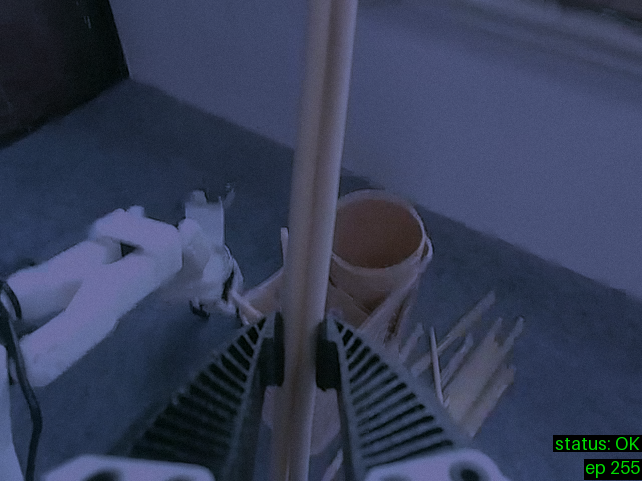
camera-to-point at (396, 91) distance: 53.6 centimeters.
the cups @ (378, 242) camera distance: 37.6 centimeters.
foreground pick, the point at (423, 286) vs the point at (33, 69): The point at (423, 286).
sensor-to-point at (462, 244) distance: 58.8 centimeters.
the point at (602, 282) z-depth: 55.1 centimeters.
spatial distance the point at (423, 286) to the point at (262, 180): 28.6 centimeters.
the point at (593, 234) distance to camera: 52.4 centimeters.
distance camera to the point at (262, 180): 66.5 centimeters.
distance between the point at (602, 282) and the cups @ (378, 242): 34.1 centimeters.
